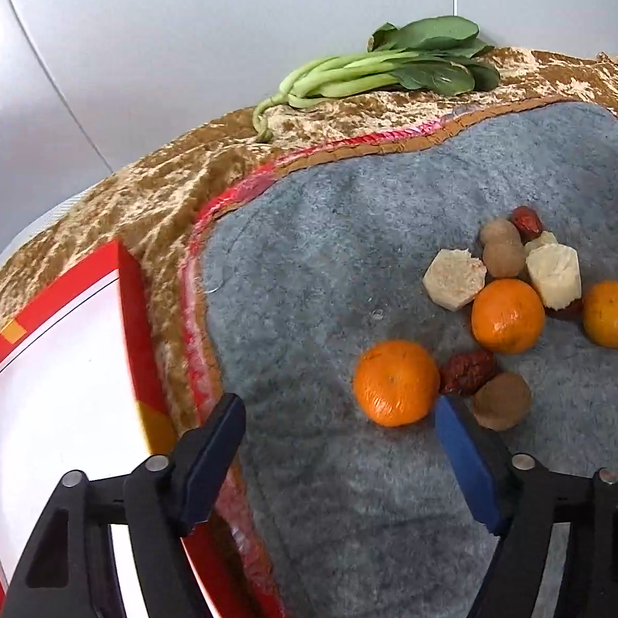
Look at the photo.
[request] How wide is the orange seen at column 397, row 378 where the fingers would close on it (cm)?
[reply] Approximately 3.6 cm.
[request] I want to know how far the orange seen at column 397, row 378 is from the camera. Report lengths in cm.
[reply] Approximately 12.2 cm.
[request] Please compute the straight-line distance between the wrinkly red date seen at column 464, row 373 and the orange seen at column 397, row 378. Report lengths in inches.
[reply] Approximately 1.3 in.
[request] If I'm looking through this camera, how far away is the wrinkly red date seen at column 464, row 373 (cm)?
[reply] Approximately 13.1 cm.
